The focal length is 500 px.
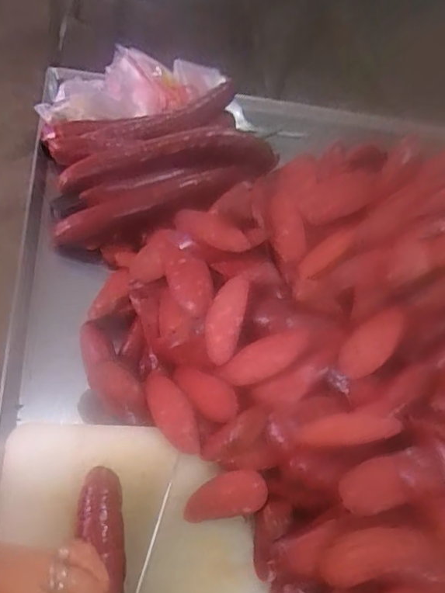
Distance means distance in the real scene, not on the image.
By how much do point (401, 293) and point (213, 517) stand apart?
0.253 metres

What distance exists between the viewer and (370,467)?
1.269ft

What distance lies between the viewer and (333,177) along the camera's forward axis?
585mm

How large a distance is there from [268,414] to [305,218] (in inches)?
8.93

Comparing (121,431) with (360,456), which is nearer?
(360,456)

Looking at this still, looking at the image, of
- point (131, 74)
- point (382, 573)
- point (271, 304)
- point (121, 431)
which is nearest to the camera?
point (382, 573)

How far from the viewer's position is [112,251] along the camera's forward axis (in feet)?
2.074

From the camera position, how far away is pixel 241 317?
0.490 meters

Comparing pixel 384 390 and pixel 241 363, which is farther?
pixel 241 363

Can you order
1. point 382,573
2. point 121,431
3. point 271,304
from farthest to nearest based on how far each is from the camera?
point 271,304 > point 121,431 > point 382,573

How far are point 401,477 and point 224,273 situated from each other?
26.6cm

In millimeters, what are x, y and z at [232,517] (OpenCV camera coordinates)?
(9, 188, 399)

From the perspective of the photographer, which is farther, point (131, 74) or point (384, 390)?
point (131, 74)

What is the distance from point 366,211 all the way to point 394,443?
0.246 meters

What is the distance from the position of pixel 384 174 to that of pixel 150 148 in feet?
1.077

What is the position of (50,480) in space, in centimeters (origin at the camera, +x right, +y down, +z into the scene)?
(-14.8, 15.7, 39.6)

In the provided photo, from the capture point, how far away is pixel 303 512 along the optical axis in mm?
411

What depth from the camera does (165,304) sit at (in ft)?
1.763

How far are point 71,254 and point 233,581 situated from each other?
0.444 meters

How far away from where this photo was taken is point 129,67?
2.979 ft

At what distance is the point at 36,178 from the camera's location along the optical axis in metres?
0.765

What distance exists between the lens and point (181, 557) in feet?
1.199

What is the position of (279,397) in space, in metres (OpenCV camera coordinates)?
(0.050, 0.093, 0.447)
